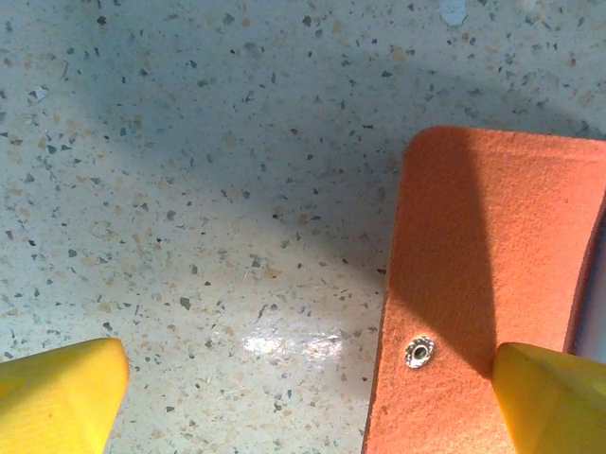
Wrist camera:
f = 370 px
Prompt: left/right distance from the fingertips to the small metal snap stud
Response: Approximately 0.031 m to the right.

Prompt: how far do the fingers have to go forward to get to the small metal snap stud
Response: The small metal snap stud: 0.009 m.

